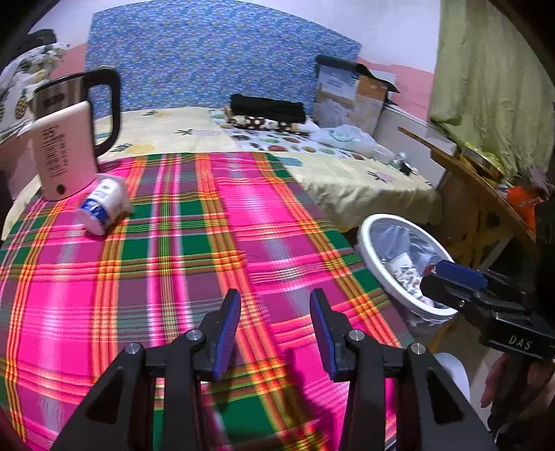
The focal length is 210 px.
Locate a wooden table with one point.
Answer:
(486, 194)

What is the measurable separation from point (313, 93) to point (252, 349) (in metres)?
1.656

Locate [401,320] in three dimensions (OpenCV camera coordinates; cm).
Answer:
(15.4, 9.9, 21.5)

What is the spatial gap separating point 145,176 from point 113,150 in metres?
0.469

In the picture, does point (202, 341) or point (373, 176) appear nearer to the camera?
point (202, 341)

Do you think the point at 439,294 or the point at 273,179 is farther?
the point at 273,179

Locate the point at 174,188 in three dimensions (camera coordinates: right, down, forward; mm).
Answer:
(-162, -82, 314)

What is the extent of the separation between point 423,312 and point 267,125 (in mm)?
1070

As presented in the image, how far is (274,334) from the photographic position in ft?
0.583

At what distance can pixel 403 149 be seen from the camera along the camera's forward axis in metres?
1.132

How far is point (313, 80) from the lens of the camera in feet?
4.003

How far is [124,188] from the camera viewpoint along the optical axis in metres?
0.218

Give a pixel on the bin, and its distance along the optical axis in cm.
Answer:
(367, 239), 30.9 cm

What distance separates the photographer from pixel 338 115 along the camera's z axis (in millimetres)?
1165

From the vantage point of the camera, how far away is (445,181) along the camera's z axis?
0.915 metres

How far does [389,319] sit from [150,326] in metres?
0.249

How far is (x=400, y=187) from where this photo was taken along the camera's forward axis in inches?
32.38

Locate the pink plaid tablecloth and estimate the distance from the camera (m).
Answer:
(173, 260), 0.214 m

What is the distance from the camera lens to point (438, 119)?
77.1 centimetres

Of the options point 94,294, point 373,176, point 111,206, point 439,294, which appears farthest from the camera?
point 373,176
